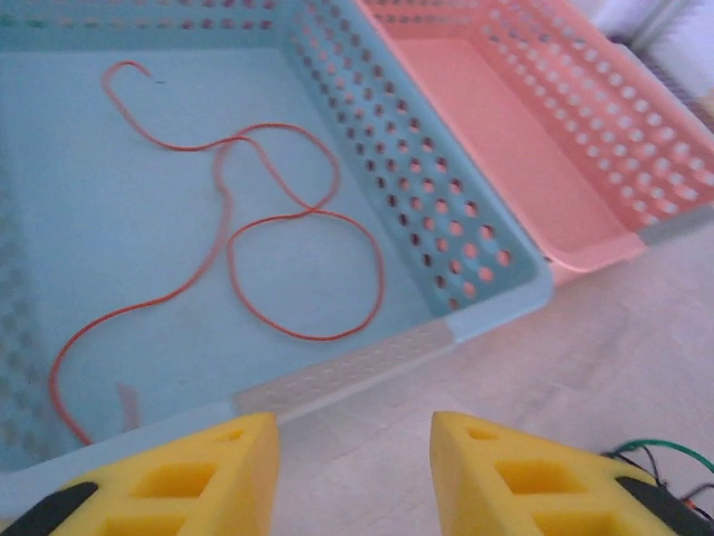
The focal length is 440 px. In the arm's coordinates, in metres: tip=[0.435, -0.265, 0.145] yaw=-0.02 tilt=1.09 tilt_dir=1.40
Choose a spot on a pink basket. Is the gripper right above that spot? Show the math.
Pink basket: pixel (625, 179)
Where the gripper would land: (273, 506)
Error right in the image: about 0.252 m
Error up in the image: about 0.235 m
Image right, in the arm's axes = (cos(yaw), sin(yaw)) = (cos(-0.02), sin(-0.02)) = (1.000, -0.020)
Image up, in the arm's axes = (-sin(yaw), cos(yaw)) = (0.020, 1.000)
Move = error right * image right + error up * image up = 0.252 * (1.000, -0.020) + 0.235 * (0.020, 1.000) = (0.257, 0.230) m
Goal = tip + move = (0.435, -0.265) + (0.257, 0.230) = (0.692, -0.035) m
Distance to move = sqrt(0.257^2 + 0.230^2) = 0.345 m
Lined up (within 0.02 m)? 0.345 >= 0.02, so no
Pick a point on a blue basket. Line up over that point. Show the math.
Blue basket: pixel (446, 240)
Where the gripper would land: (273, 506)
Error right in the image: about 0.074 m
Error up in the image: about 0.123 m
Image right, in the arm's axes = (cos(yaw), sin(yaw)) = (cos(-0.02), sin(-0.02)) = (1.000, -0.020)
Image up, in the arm's axes = (-sin(yaw), cos(yaw)) = (0.020, 1.000)
Move = error right * image right + error up * image up = 0.074 * (1.000, -0.020) + 0.123 * (0.020, 1.000) = (0.076, 0.122) m
Goal = tip + move = (0.435, -0.265) + (0.076, 0.122) = (0.511, -0.143) m
Distance to move = sqrt(0.076^2 + 0.122^2) = 0.144 m
Lined up before moving (within 0.02 m)? 0.144 >= 0.02, so no
